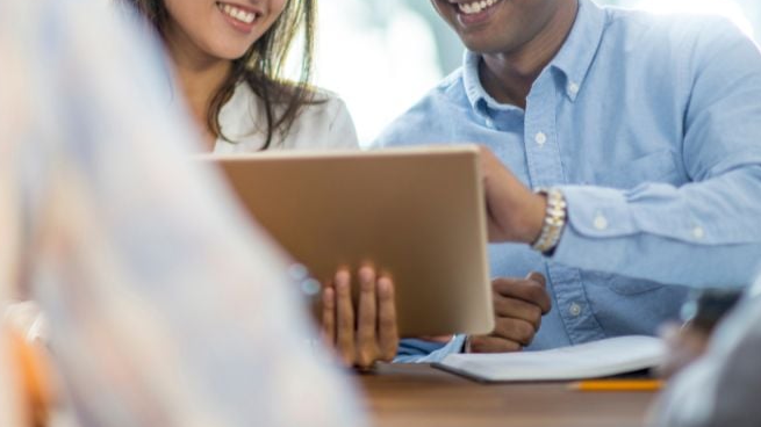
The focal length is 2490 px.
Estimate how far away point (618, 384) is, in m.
2.16
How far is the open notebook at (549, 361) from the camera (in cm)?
223.2
